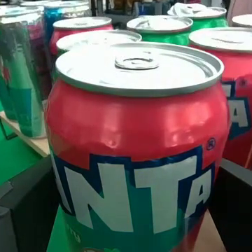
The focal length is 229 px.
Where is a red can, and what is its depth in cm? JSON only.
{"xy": [138, 150], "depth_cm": 6.1}
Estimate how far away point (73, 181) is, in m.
0.071
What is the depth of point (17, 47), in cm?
21.2
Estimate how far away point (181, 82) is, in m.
0.066
